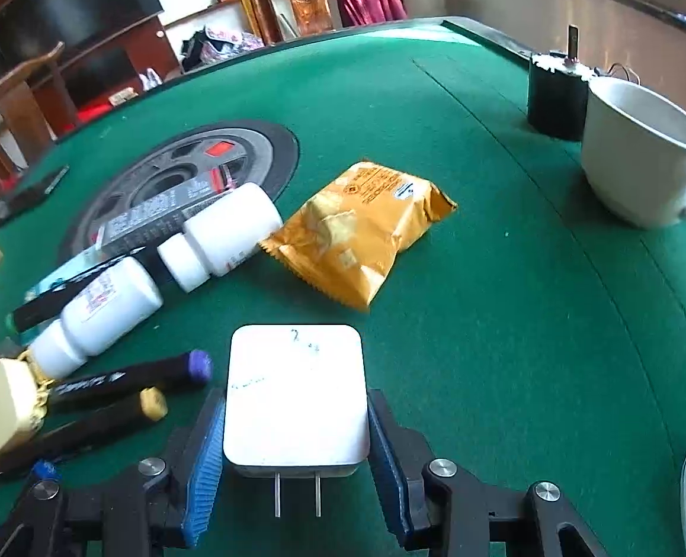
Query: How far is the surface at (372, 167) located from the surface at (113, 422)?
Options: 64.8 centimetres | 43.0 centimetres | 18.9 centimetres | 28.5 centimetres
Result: 18.9 centimetres
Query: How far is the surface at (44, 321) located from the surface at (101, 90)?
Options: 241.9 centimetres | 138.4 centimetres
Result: 241.9 centimetres
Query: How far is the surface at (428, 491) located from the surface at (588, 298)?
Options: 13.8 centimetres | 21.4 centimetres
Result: 13.8 centimetres
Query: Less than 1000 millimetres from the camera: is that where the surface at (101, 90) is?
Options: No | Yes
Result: No
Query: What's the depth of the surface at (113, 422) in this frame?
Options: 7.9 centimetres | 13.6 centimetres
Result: 13.6 centimetres
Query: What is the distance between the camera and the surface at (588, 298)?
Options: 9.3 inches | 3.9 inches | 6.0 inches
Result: 6.0 inches
